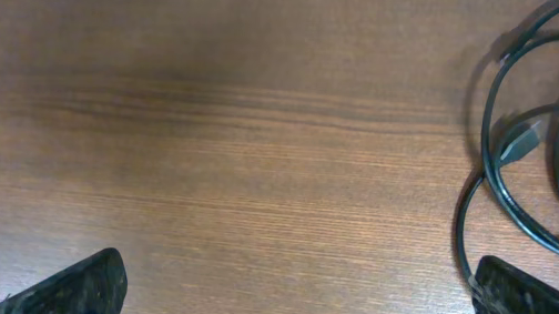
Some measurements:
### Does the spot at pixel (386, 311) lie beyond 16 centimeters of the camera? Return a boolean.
True

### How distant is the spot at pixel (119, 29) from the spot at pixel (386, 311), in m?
0.341 meters

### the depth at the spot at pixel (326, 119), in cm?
30.2 centimeters

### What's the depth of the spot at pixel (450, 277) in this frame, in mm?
268 millimeters

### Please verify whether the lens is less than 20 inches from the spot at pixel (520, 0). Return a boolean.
True

